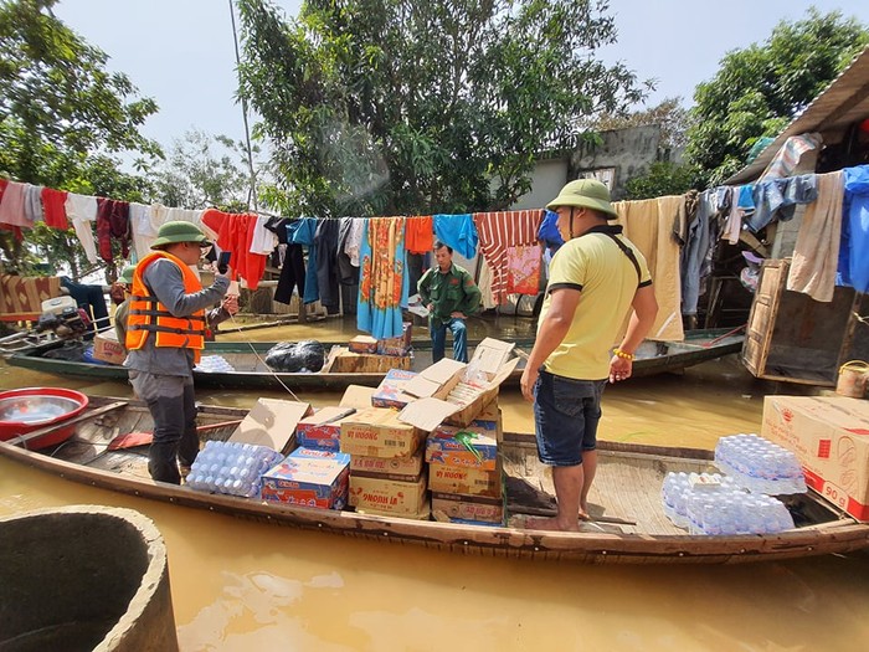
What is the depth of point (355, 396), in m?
3.847
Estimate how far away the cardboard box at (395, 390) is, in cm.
302.3
